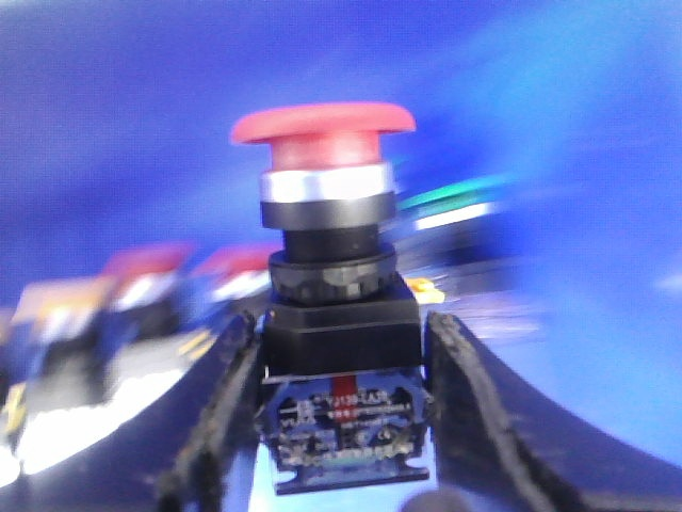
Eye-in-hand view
Question: how far away is the surface at [469, 157] from the surface at [308, 443]
Use meters.
Answer: 0.188 m

Question: Measure the red button at [323, 123] to the surface at [287, 372], straight line. Use meters.
Answer: 0.050 m

Question: How far from the surface at [270, 128] is the surface at [117, 205], in meters?
Answer: 0.187 m

Question: In this picture, how far from the camera is the surface at [270, 128], in meters?
Answer: 0.100 m

Question: depth from camera for the red button at [323, 123]
Use meters.
Answer: 0.097 m

